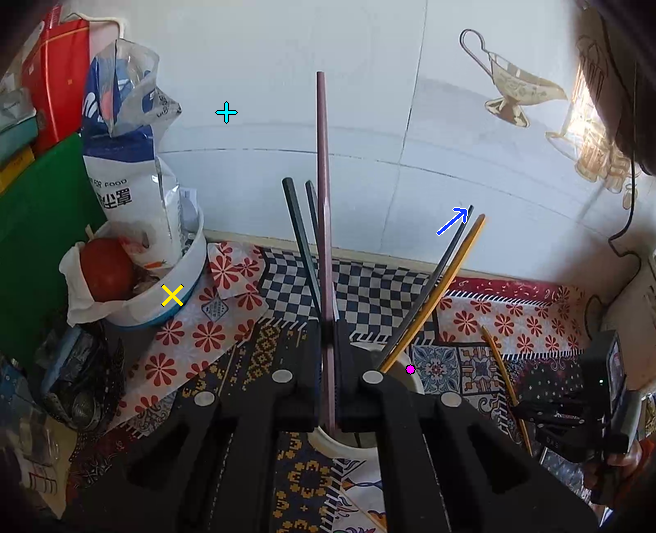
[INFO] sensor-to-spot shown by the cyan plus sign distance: 21.8 centimeters
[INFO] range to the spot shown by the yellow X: 22.4 centimeters
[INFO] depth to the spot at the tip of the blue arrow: 25.8 centimeters
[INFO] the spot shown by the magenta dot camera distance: 17.6 centimeters
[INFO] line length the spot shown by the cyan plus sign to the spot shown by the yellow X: 20.1 centimeters
